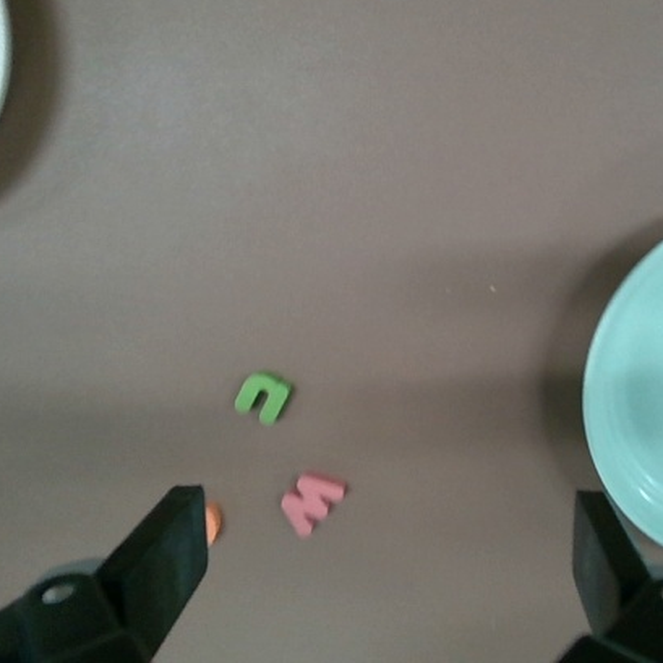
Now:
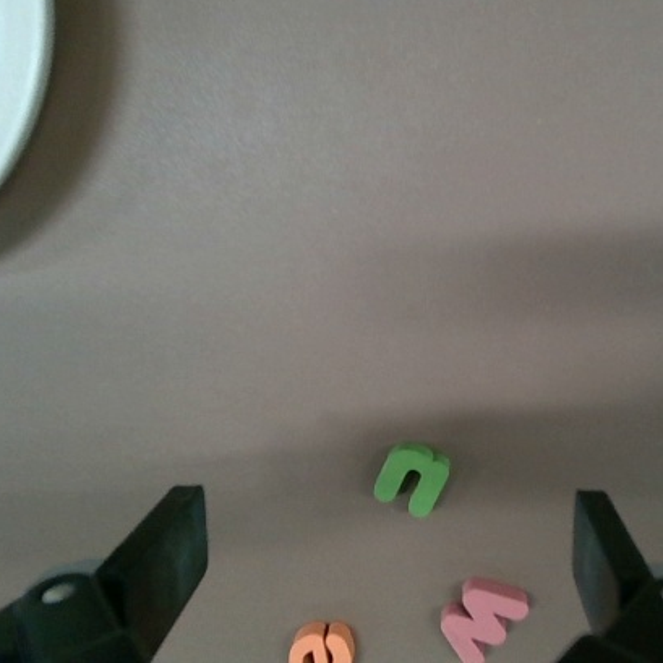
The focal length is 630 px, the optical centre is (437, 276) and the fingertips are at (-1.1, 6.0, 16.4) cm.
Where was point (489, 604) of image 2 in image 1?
[316, 489]
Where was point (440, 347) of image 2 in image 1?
[285, 304]
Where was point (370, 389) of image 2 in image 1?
[235, 332]
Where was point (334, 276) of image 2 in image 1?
[212, 252]
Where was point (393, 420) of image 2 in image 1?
[250, 354]
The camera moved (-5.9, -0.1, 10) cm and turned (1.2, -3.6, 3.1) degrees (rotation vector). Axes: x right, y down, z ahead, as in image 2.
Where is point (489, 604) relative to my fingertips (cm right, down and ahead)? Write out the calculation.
Same point in image 1: (316, 489)
Lens distortion: small
Corrected for the turn = (316, 489) rotated by (-1.2, 3.6, -3.1) degrees = (368, 507)
Parallax in x = 368 - 489 = -121 px
Pixels from centre = 368 - 437 = -69 px
Depth = (focal length * move right - pixels from centre * move ahead) / parallax = (630 * (-5.9) - (-69) * 10) / (-121) = (-3717 - (-690)) / (-121) = -3027 / (-121) = 25.0 cm
Right of the camera = (x - centre x) * depth / focal length = (489 - 437) * 25.0 / 630 = 2.1 cm
Down from the camera = (y - centre y) * depth / focal length = (604 - 276) * 25.0 / 630 = 13.0 cm
Offset = (right, down, depth) - fingertips = (2.1, 13.0, 25.0) - (-1.1, 6.0, 16.4) = (3.2, 7.0, 8.6) cm
Between the fingers? no
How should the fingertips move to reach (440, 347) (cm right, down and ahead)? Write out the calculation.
Same point in image 1: (285, 304)
Lens distortion: small
Corrected for the turn = (285, 304) rotated by (-1.2, 3.6, -3.1) degrees = (328, 324)
Parallax in x = 328 - 440 = -112 px
Pixels from centre = 328 - 437 = -109 px
Depth = (focal length * move right - pixels from centre * move ahead) / parallax = (630 * (-5.9) - (-109) * 10) / (-112) = (-3717 - (-1090)) / (-112) = -2627 / (-112) = 23.5 cm
Right of the camera = (x - centre x) * depth / focal length = (440 - 437) * 23.5 / 630 = 0.1 cm
Down from the camera = (y - centre y) * depth / focal length = (347 - 276) * 23.5 / 630 = 2.6 cm
Offset = (right, down, depth) - fingertips = (0.1, 2.6, 23.5) - (-1.1, 6.0, 16.4) = (1.2, -3.4, 7.1) cm
Between the fingers? no
